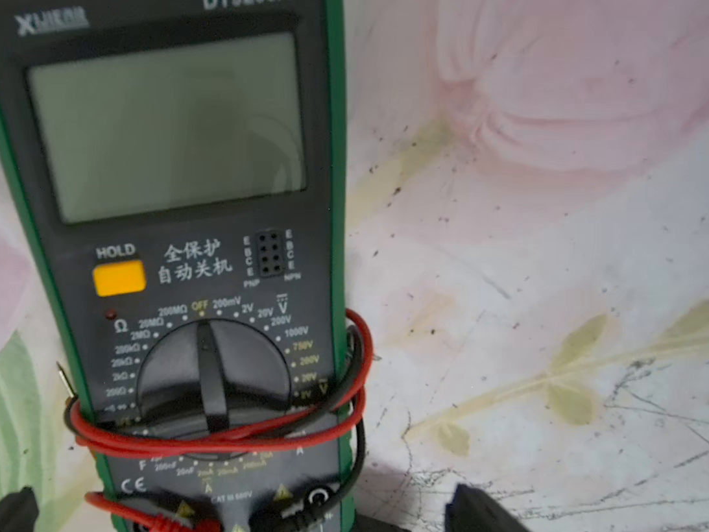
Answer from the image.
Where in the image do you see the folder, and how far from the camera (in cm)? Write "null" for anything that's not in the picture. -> null
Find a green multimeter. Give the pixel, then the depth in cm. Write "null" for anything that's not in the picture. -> (169, 126), 9.8 centimeters
